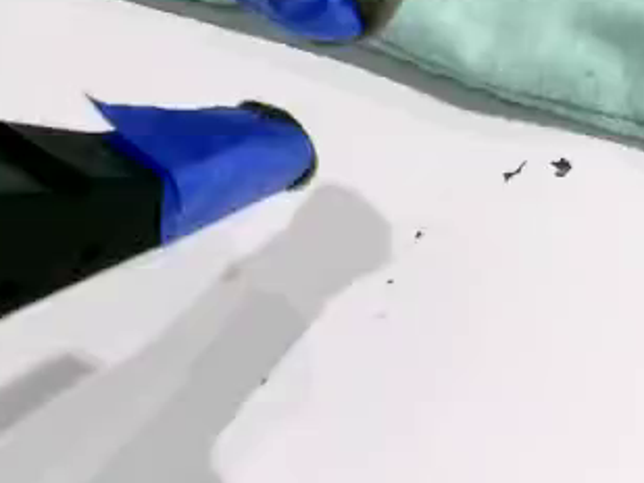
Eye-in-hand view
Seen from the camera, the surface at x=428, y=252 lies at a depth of 14.2 cm.
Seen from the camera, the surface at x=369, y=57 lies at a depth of 17.0 cm.
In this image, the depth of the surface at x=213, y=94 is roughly 17.6 cm.
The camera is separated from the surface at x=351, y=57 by 17.1 cm.
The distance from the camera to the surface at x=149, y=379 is 14.5 cm.
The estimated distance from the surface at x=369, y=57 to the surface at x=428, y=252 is 5.1 cm.
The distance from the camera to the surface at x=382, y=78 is 16.6 cm.
